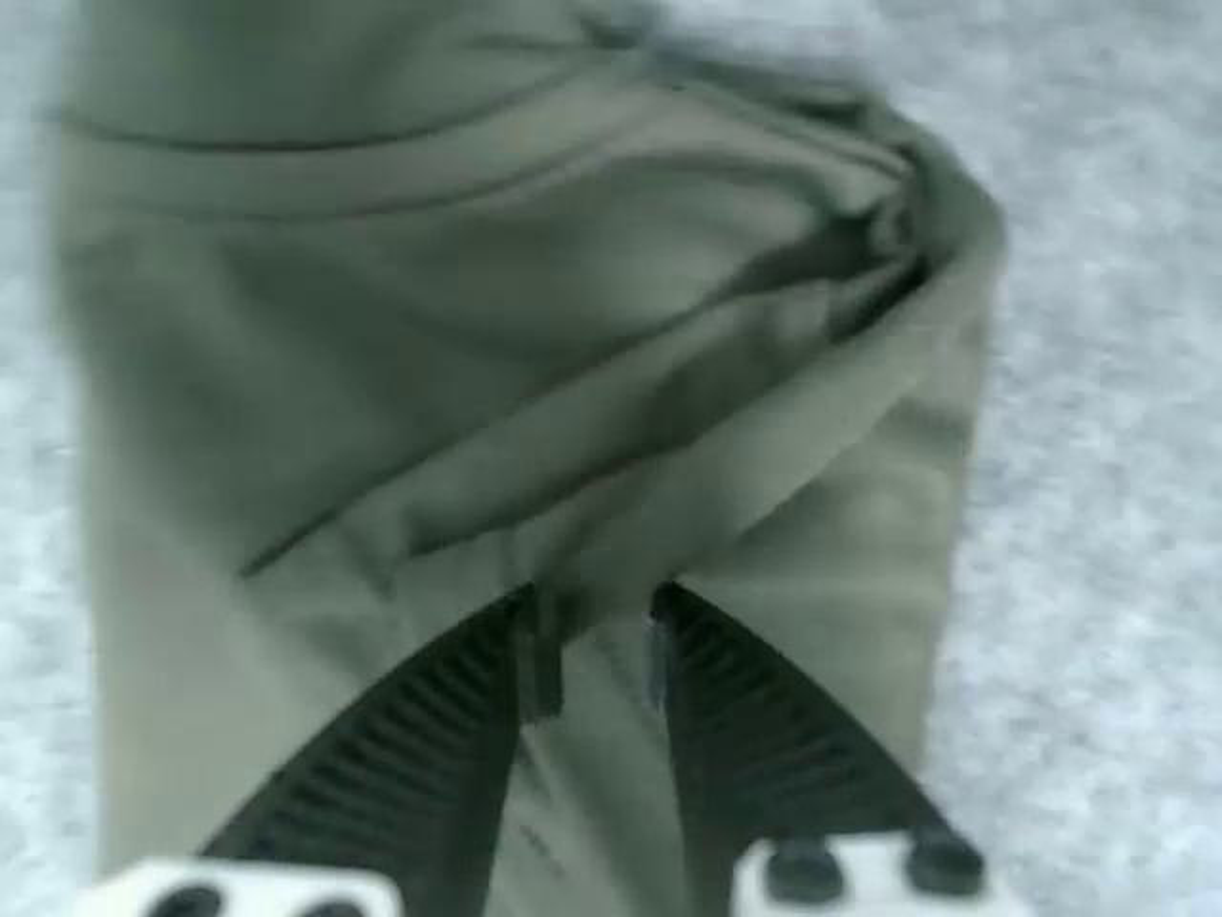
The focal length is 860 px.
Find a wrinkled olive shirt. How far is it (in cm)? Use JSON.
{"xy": [480, 344], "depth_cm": 12.4}
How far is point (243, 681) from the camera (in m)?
0.144
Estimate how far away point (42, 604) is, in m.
0.155
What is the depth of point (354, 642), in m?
0.139
